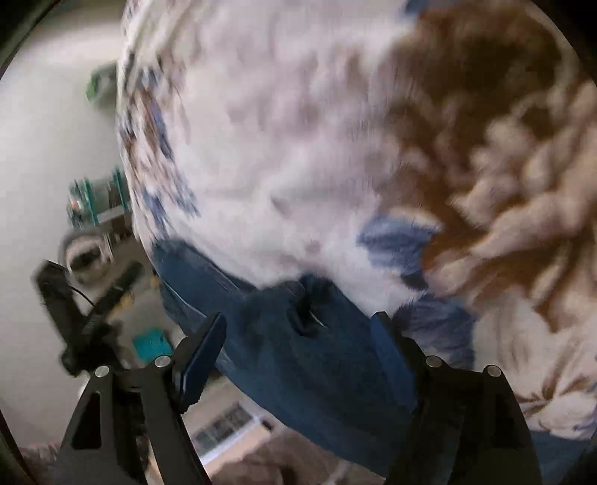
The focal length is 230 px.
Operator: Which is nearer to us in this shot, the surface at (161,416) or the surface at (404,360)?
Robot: surface at (161,416)
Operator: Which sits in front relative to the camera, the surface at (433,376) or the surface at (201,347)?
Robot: surface at (433,376)
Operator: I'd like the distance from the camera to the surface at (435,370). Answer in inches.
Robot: 2.5
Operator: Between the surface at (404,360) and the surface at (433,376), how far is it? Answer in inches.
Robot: 0.6
